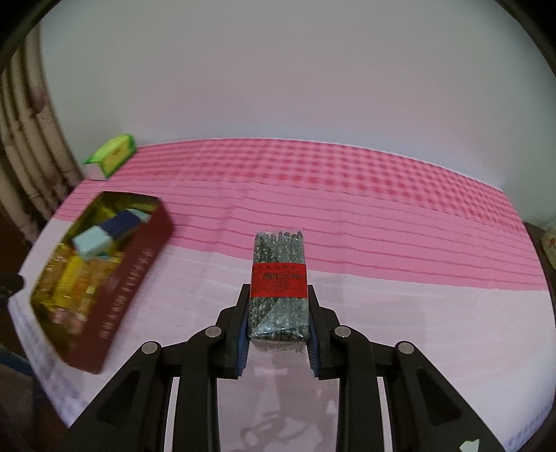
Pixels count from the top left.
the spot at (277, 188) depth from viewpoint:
307 millimeters
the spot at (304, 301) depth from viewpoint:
90 millimeters
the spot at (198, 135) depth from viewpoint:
446 millimeters
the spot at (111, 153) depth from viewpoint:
382 millimeters
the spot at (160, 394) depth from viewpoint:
48 millimeters
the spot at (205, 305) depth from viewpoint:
199 millimeters
